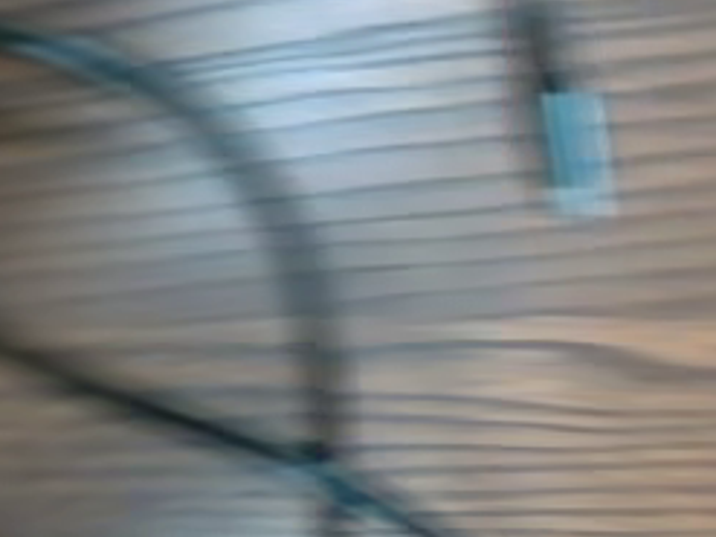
From the camera, how far is the spot at (x=459, y=62)? A rough figure will do.
The spot at (x=459, y=62) sits about 20 centimetres away.
From the camera, how far is the spot at (x=485, y=416)? A rough figure will do.
The spot at (x=485, y=416) sits about 22 centimetres away.
From the camera, how far is the spot at (x=615, y=242)? A rough figure will do.
The spot at (x=615, y=242) sits about 22 centimetres away.
